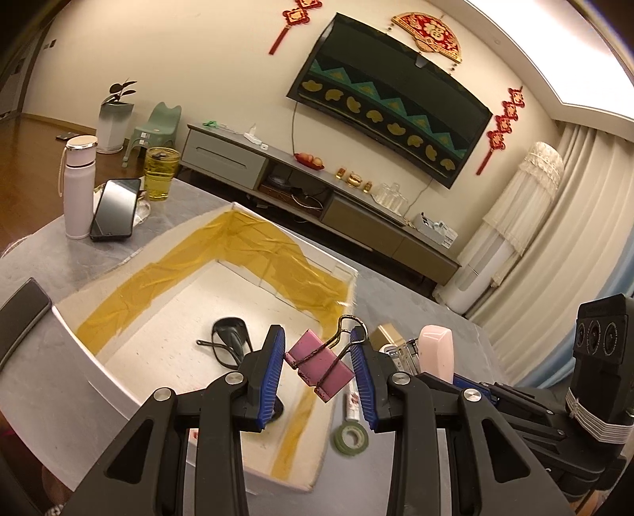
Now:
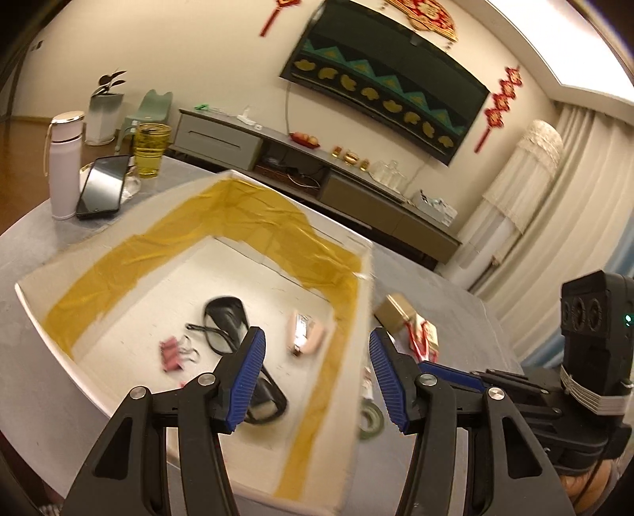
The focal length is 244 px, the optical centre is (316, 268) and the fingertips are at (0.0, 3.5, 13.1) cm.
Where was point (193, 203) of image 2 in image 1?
[200, 233]
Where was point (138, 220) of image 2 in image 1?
[155, 250]
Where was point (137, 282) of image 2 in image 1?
[151, 302]
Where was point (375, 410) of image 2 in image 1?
[360, 430]
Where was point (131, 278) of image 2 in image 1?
[146, 299]
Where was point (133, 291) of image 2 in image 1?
[147, 310]
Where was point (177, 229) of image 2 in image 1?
[186, 255]
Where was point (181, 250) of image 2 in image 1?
[188, 274]
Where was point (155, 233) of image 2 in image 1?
[168, 261]
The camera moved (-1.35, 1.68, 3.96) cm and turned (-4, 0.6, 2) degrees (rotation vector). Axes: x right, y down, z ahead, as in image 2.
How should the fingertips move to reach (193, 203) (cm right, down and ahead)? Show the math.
Match in image 1: (200, 233)
Lens distortion: too large to triangulate
Depth by eye ≈ 26.7 cm
Right of the camera ≈ -15.2 cm
Down from the camera ≈ -8.1 cm
From the fingertips = (right, down, depth) - fingertips = (-15.2, -8.1, 26.7) - (0.0, 3.5, 13.1) = (-15.2, -11.6, 13.6) cm
Between the fingers? no
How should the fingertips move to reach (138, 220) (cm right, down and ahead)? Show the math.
Match in image 1: (155, 250)
Lens distortion: too large to triangulate
Depth by eye ≈ 18.4 cm
Right of the camera ≈ -17.0 cm
Down from the camera ≈ -4.6 cm
From the fingertips = (right, down, depth) - fingertips = (-17.0, -4.6, 18.4) - (0.0, 3.5, 13.1) = (-17.0, -8.1, 5.3) cm
Between the fingers? no
